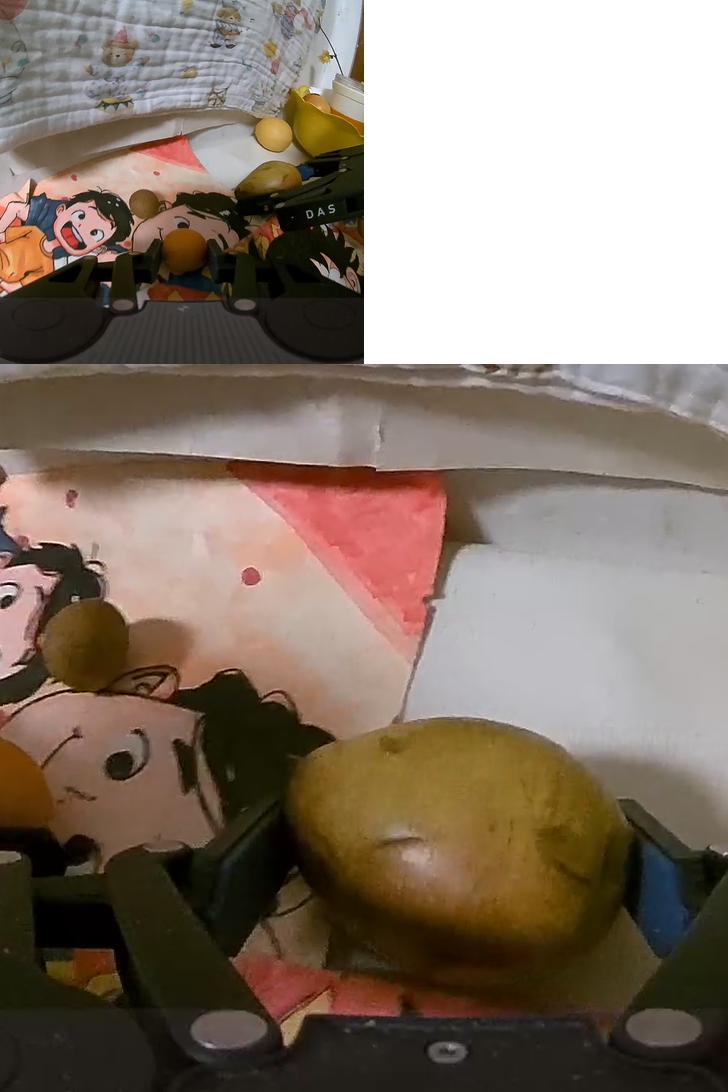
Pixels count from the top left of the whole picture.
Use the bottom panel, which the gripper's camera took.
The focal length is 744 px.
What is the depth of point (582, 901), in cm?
10.5
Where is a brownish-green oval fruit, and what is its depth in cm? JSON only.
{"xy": [455, 846], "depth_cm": 10.7}
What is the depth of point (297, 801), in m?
0.126
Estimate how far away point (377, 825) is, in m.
0.112
